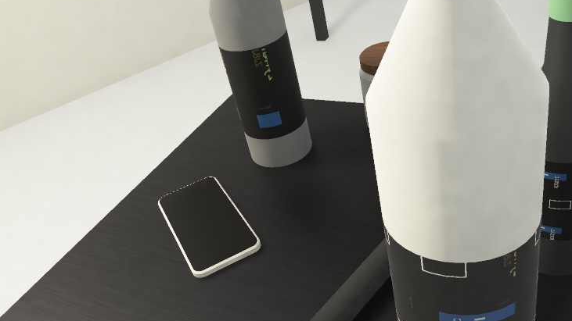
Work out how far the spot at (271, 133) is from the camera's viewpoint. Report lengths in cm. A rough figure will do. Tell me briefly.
Close to 65 cm.
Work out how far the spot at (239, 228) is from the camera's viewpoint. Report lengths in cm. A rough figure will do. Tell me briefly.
Close to 59 cm.
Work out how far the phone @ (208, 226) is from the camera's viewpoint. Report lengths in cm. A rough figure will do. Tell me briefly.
Close to 60 cm.
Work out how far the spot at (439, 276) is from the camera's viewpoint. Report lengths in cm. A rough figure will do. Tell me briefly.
Close to 31 cm.
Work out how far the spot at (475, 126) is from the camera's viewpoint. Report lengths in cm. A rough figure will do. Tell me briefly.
Close to 25 cm.
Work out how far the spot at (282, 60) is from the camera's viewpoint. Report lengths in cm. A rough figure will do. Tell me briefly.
Close to 62 cm.
